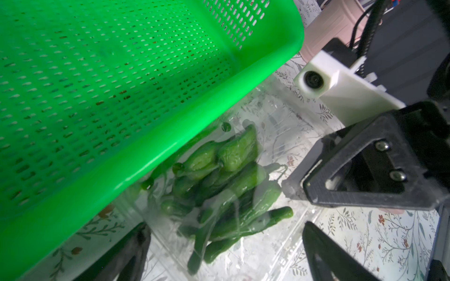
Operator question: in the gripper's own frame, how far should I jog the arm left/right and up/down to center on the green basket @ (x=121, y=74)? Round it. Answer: The sideways and vertical offset from the gripper's axis to the green basket @ (x=121, y=74) is 11 cm to the left and 7 cm up.
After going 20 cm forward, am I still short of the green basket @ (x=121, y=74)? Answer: No
